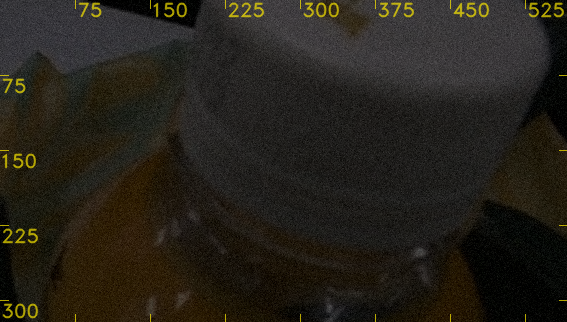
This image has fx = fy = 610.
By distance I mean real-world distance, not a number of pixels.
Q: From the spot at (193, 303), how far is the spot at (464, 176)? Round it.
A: 1 inch.
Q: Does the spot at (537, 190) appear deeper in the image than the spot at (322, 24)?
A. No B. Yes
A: B
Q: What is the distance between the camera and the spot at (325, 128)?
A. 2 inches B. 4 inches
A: A
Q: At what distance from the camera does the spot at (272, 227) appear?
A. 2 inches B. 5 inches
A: A
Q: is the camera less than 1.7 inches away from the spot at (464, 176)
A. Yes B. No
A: B
